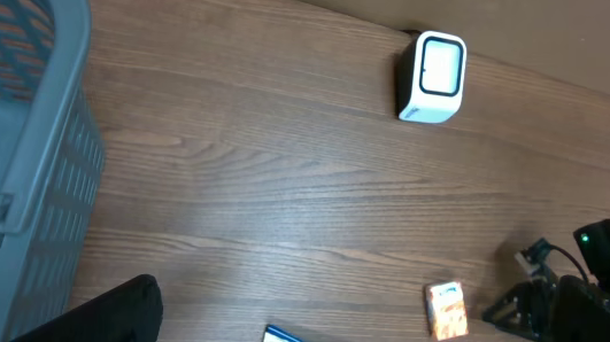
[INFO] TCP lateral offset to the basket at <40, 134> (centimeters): left: 16.8
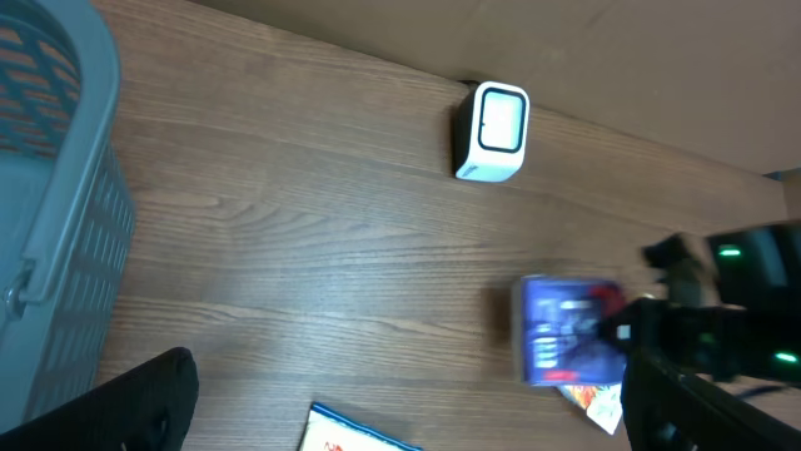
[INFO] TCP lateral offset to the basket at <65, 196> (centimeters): left: 16.8
